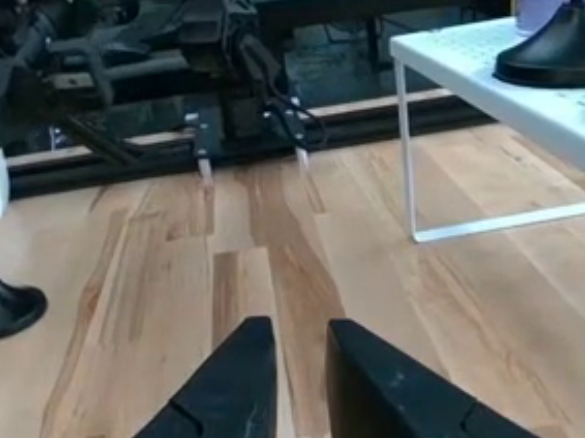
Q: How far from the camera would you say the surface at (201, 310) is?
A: 47.4 centimetres.
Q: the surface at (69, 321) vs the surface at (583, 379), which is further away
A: The surface at (69, 321) is deeper.
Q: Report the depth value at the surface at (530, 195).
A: I'd say 58.3 centimetres.
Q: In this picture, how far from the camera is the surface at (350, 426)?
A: Around 8.9 centimetres.
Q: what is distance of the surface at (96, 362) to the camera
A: It's 42.8 centimetres away.
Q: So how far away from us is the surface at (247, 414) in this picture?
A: Looks like 7.1 centimetres.
